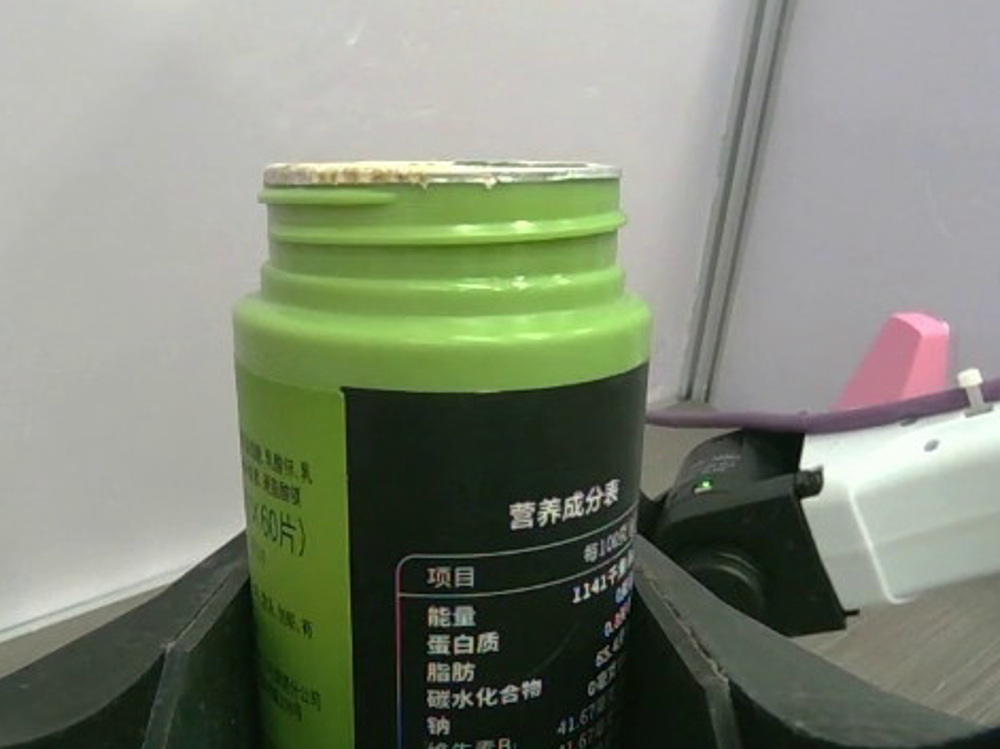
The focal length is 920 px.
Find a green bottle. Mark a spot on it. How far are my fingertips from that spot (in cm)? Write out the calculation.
Where the fingertips would meet: at (436, 551), depth ≈ 14.9 cm
Green bottle: at (440, 329), depth ≈ 9.2 cm
Ahead = object depth - fingertip depth = 9.2 - 14.9 = -5.7 cm
Right of the fingertips ≈ 0.2 cm
Down from the fingertips ≈ -2.9 cm
Straight-line distance = √(ahead² + right² + down²) = √((-5.7)² + 0.2² + (-2.9)²) = 6.4 cm
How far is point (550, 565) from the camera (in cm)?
10.1
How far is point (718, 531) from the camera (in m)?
0.323
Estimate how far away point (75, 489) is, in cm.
65.8
